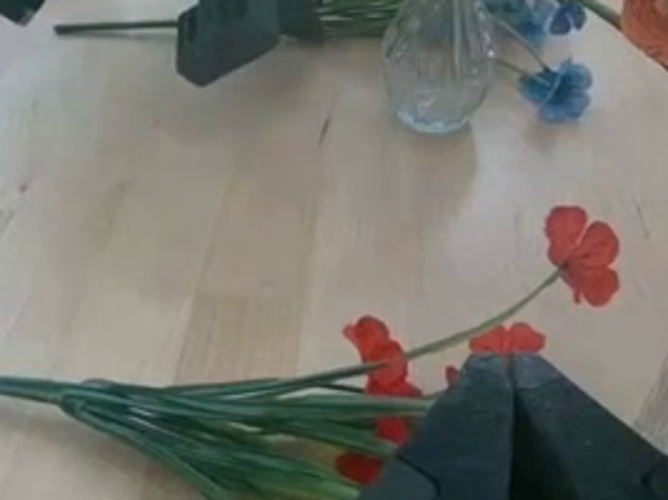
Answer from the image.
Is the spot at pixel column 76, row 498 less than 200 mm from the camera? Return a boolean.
False
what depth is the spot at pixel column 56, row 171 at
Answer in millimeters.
Looks like 414 mm.
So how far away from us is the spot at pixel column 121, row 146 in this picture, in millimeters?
Estimated at 429 mm.
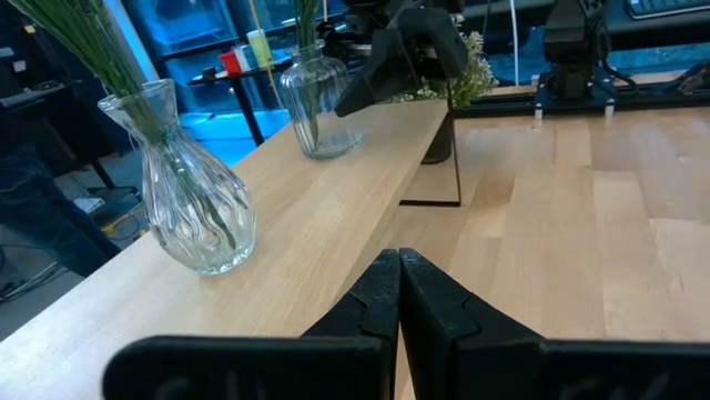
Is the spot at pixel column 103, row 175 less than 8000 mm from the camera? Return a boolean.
True
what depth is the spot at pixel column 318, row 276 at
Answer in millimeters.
Looks like 211 mm.
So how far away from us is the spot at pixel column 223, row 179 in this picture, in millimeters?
Estimated at 219 mm.
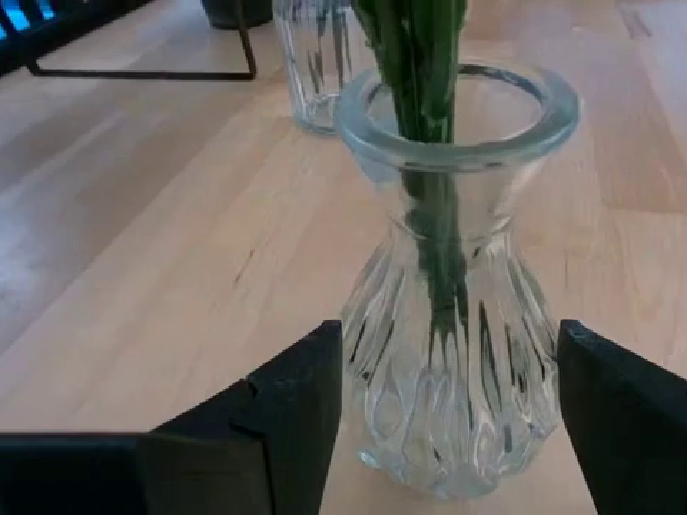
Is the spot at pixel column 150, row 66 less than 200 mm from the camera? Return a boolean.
False
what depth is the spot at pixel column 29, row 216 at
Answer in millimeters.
Looks like 275 mm.
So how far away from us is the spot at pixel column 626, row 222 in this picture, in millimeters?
Estimated at 213 mm.
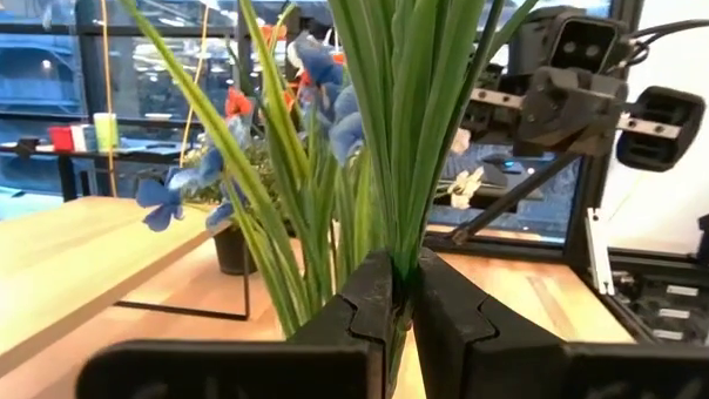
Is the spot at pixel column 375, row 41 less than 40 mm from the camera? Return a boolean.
False
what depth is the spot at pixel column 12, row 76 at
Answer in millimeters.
Looks like 3644 mm.
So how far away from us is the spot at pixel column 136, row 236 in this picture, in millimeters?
Estimated at 343 mm.
